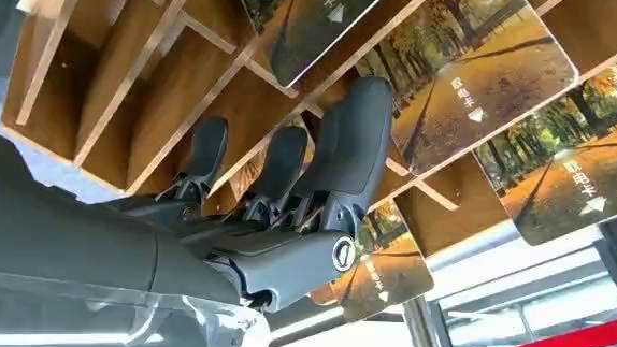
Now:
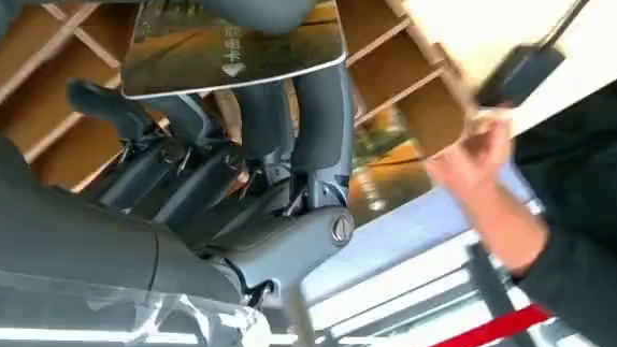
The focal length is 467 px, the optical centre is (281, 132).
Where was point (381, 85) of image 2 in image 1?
[609, 30]
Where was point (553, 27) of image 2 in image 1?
out of view
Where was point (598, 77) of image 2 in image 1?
out of view
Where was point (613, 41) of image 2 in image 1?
out of view
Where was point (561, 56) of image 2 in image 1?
out of view
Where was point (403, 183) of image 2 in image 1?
out of view
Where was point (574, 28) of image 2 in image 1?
out of view
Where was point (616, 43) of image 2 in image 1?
out of view
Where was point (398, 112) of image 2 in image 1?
out of view
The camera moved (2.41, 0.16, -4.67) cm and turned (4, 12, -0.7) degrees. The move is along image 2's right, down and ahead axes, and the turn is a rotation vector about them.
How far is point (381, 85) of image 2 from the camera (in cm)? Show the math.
Same point in image 1: (609, 30)
Lens distortion: small
Corrected for the turn = (609, 30) rotated by (-4, -12, 0.7) degrees = (478, 76)
Shift in x = 478 − 381 = 97 px
Pixels from centre = 478 − 281 = 197 px
Depth = (focal length × move right − pixels from centre × move ahead) ÷ shift = (467 × 2.41 − 197 × (-4.67)) ÷ 97 = (1125.47 − (-919.99)) ÷ 97 = 2045.46 ÷ 97 = 21.1 cm
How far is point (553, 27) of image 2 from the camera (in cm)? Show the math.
Same point in image 1: out of view, so can't triangulate
Estimated depth ≈ 41.8 cm
